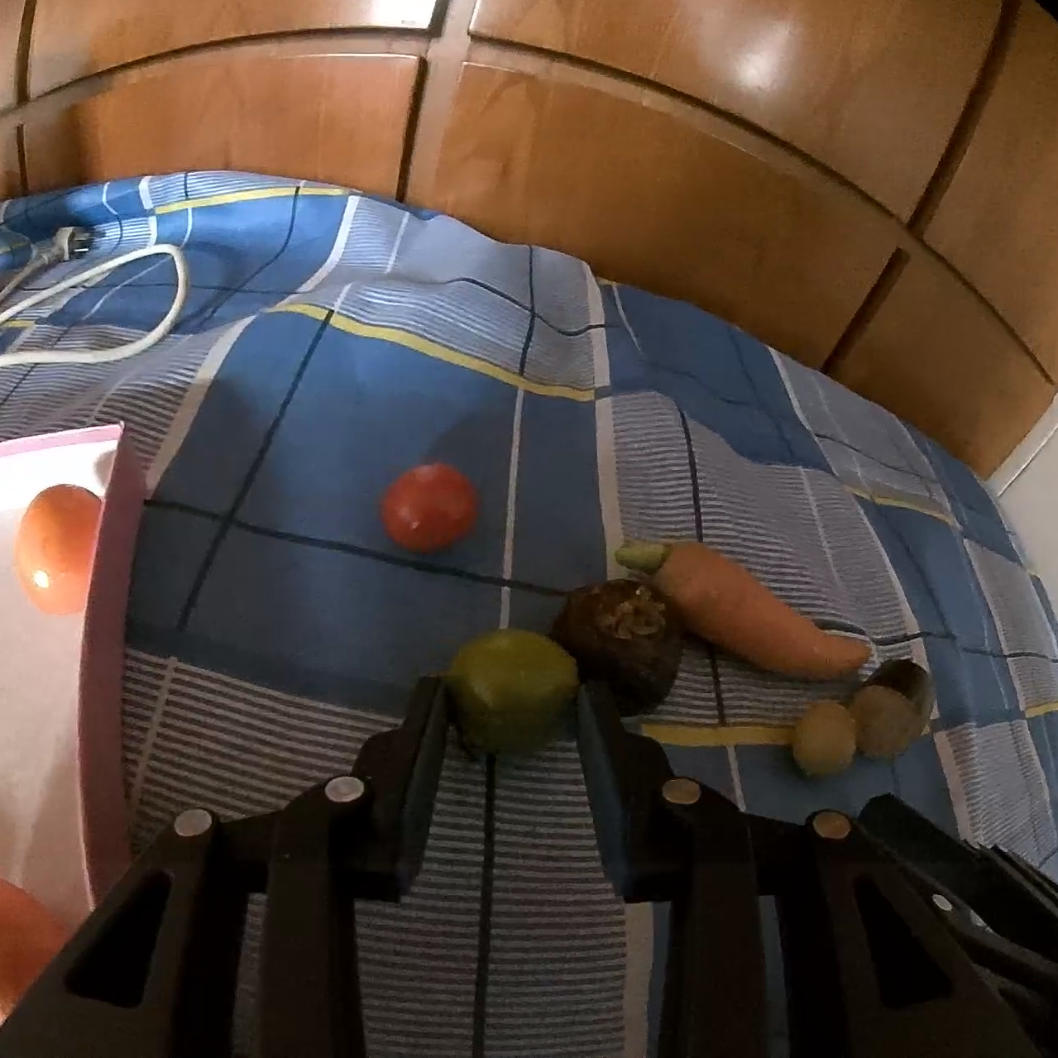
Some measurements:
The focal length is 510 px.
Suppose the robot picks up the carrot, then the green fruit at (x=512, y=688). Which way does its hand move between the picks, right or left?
left

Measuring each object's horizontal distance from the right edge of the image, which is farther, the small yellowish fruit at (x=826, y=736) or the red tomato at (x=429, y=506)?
the red tomato

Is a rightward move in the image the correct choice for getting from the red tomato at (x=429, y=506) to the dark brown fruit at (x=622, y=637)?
yes

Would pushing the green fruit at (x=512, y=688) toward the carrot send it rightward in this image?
yes

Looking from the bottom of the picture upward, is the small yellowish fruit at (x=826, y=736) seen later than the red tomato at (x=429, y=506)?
no

